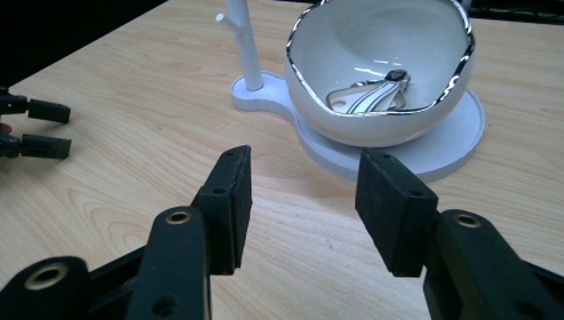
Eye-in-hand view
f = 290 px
Quick one: depth of the point at (240, 15) (m)? No need to be exact. -> Close to 0.27 m.
Quick one: depth of the point at (182, 254) (m)? No need to be exact. -> Close to 0.06 m.
Quick one: depth of the point at (260, 106) (m)? No need to be exact. -> Close to 0.32 m.
Quick one: depth of the point at (33, 136) (m)? No need to be exact. -> Close to 0.29 m.
